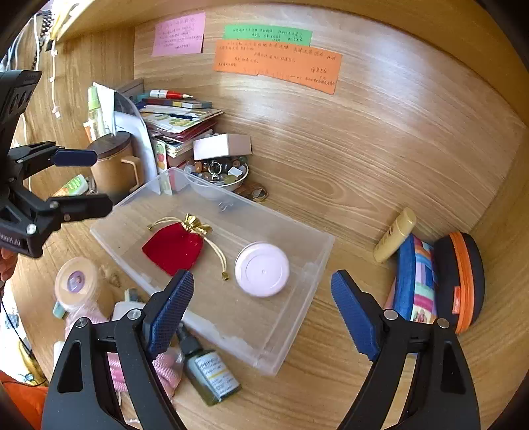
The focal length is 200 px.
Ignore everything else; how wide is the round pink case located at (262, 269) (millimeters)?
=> 61
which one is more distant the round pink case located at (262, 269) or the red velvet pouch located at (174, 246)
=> red velvet pouch
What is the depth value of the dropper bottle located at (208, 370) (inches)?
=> 5.6
